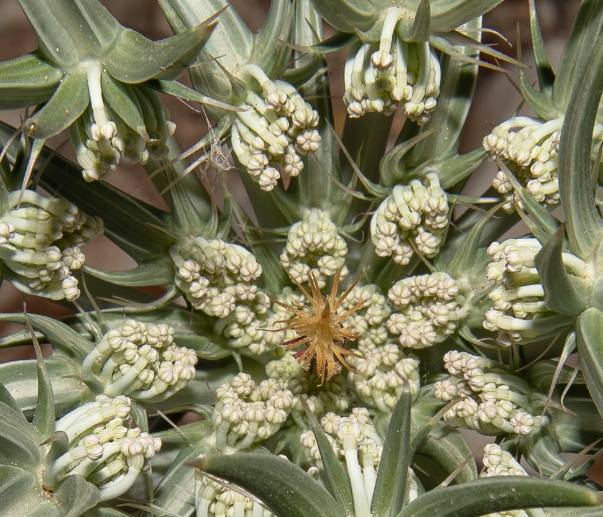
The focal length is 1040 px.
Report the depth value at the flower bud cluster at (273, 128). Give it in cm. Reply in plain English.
The flower bud cluster at (273, 128) is at a depth of 10cm.

